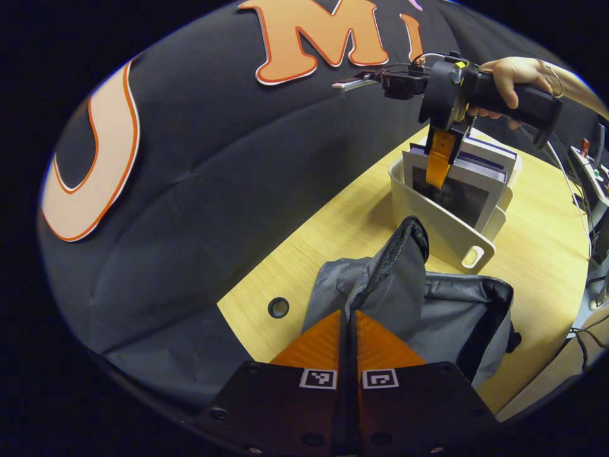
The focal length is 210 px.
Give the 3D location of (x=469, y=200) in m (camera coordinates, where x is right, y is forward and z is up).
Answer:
(0.250, 0.232, 0.052)

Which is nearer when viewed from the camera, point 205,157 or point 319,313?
point 205,157

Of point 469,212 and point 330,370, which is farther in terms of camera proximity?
point 469,212

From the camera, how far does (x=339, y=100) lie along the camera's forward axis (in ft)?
1.153

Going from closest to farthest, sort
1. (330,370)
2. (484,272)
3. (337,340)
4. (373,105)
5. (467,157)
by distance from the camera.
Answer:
(330,370) → (337,340) → (467,157) → (484,272) → (373,105)

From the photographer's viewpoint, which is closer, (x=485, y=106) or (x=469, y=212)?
(x=485, y=106)

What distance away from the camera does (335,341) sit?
0.095 metres

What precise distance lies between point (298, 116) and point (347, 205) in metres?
0.312

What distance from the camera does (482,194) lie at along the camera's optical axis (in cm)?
20.6

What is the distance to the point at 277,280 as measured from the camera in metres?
0.479

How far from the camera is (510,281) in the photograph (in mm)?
240

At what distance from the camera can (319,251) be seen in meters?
0.490

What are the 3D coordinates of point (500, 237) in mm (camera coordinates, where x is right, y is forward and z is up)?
(449, 307, -23)

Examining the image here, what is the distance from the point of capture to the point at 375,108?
0.429 meters

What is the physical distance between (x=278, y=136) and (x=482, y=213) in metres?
0.381

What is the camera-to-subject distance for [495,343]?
0.531ft

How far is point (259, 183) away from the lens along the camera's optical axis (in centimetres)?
37.4

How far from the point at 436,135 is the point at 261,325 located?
0.523 meters

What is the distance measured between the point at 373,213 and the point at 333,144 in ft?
0.738

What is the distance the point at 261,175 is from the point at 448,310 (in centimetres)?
43.8

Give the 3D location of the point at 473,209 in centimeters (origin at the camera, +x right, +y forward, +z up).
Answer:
(26.6, 24.0, 3.6)

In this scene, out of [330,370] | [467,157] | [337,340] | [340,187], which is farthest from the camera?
[340,187]

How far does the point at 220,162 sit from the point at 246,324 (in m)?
0.407
